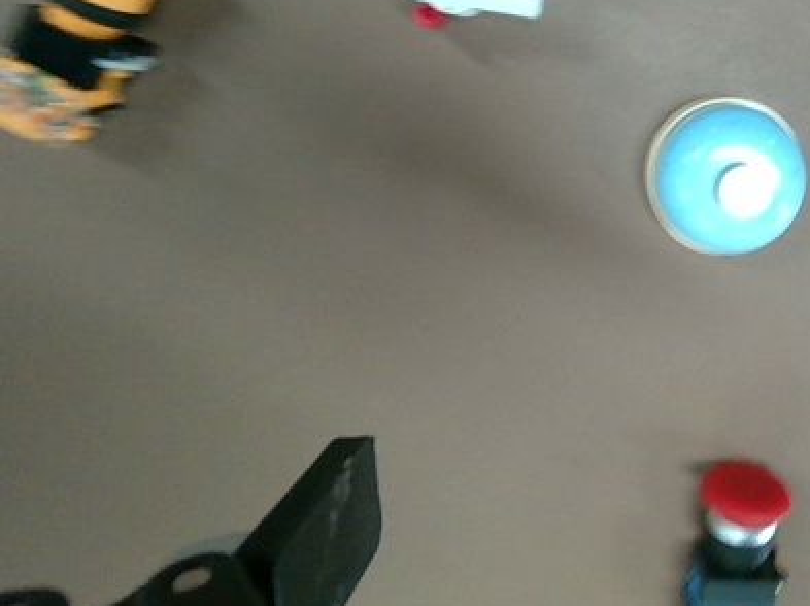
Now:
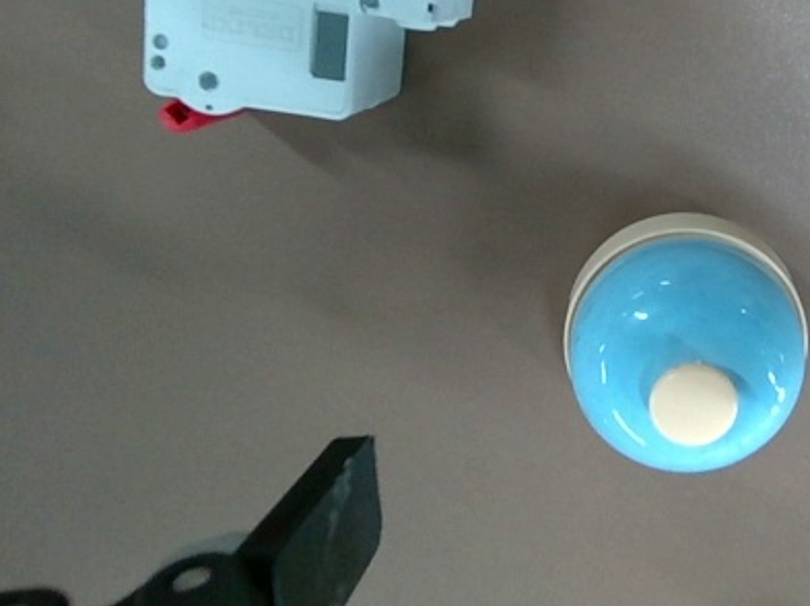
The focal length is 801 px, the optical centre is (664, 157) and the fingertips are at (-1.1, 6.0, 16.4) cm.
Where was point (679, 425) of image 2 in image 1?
[737, 205]
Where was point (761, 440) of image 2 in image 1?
[783, 225]
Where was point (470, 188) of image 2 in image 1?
[584, 80]
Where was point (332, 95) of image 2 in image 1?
[529, 1]
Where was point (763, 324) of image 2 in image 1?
[783, 153]
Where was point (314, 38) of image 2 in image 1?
out of view
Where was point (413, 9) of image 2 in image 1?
out of view
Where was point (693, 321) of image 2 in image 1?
[742, 148]
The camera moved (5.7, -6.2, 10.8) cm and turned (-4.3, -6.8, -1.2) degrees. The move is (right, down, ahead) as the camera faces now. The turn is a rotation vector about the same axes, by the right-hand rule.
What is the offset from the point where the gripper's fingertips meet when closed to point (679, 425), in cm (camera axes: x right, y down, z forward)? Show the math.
Match in image 1: (737, 205)
Lens distortion: small
Without the rotation = (737, 205) rotated by (4.3, 6.8, 1.2) degrees = (834, 148)
Shift in y = 148 - 425 = -277 px
Pixels from centre = 148 - 157 = -9 px
Depth = (focal length · move down - pixels from centre · move ahead) / shift = (801 · (-6.2) - (-9) · 10.8) / (-277) = (-4966.2 - (-97.2)) / (-277) = -4869 / (-277) = 17.6 cm
Right of the camera = (x - centre x) · depth / focal length = (679 - 664) · 17.6 / 801 = 0.3 cm
Down from the camera = (y - centre y) · depth / focal length = (425 - 157) · 17.6 / 801 = 5.9 cm
Offset = (right, down, depth) - fingertips = (0.3, 5.9, 17.6) - (-1.1, 6.0, 16.4) = (1.4, -0.1, 1.2) cm
Between the fingers? maybe
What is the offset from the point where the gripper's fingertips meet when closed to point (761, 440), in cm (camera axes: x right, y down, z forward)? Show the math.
Match in image 1: (783, 225)
Lens distortion: small
Without the rotation = (783, 225) rotated by (4.3, 6.8, 1.2) degrees = (881, 169)
Shift in y = 169 - 440 = -271 px
Pixels from centre = 169 - 157 = 12 px
Depth = (focal length · move down - pixels from centre · move ahead) / shift = (801 · (-6.2) - 12 · 10.8) / (-271) = (-4966.2 - 129.6) / (-271) = -5095.8 / (-271) = 18.8 cm
Right of the camera = (x - centre x) · depth / focal length = (761 - 664) · 18.8 / 801 = 2.3 cm
Down from the camera = (y - centre y) · depth / focal length = (440 - 157) · 18.8 / 801 = 6.6 cm
Offset = (right, down, depth) - fingertips = (2.3, 6.6, 18.8) - (-1.1, 6.0, 16.4) = (3.4, 0.6, 2.4) cm
Between the fingers? no
